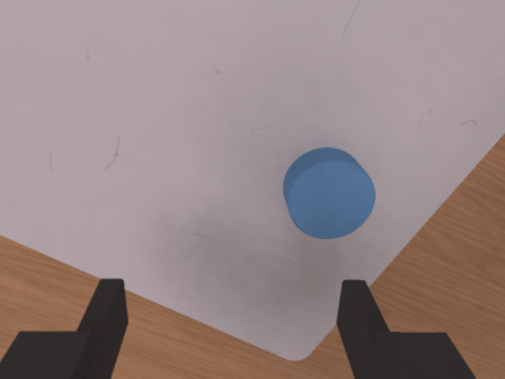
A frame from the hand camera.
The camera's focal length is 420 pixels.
left or right from the fingertips to the cylinder:
right
the surface at column 201, row 296 horizontal offset from tool tip:
left: 2.2 centimetres
fingertip approach distance the cylinder:
10.2 centimetres
the surface at column 201, row 296 forward distance from tips along the gripper's pointing direction:
12.6 centimetres
